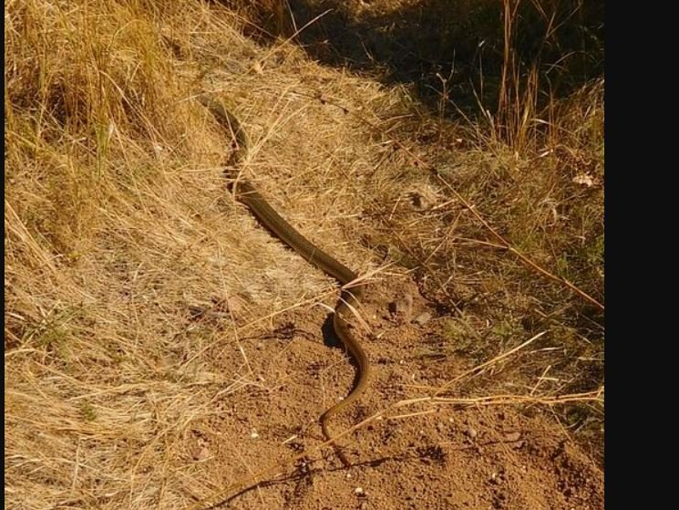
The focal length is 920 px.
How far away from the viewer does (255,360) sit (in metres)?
3.74

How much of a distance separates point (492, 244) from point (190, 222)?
1.44 m

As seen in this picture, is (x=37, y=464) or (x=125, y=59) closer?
(x=37, y=464)

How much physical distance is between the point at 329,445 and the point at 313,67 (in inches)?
122

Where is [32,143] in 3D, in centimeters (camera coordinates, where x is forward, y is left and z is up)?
(420, 142, 51)

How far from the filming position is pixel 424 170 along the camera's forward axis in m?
5.00

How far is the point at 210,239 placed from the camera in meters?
4.35

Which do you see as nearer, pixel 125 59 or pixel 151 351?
pixel 151 351

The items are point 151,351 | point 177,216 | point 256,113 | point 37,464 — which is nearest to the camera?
point 37,464

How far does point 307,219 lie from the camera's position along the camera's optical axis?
4673 mm

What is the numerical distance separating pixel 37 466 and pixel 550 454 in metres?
1.81

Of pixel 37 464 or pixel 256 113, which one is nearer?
pixel 37 464

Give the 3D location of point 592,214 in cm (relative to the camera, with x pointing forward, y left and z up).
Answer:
(444, -122, 19)

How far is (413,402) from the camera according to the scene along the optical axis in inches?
138

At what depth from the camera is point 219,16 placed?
5969 millimetres

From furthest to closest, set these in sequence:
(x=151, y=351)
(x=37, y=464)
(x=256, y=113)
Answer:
(x=256, y=113), (x=151, y=351), (x=37, y=464)

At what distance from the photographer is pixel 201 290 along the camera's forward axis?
4027 mm

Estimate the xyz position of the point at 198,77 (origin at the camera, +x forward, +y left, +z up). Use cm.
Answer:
(534, 82, 104)

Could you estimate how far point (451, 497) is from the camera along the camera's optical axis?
3.15 metres

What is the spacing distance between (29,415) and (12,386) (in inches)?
6.2

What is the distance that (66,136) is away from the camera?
438 cm

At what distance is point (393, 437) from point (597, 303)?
1071 millimetres

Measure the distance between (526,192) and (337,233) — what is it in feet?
3.16
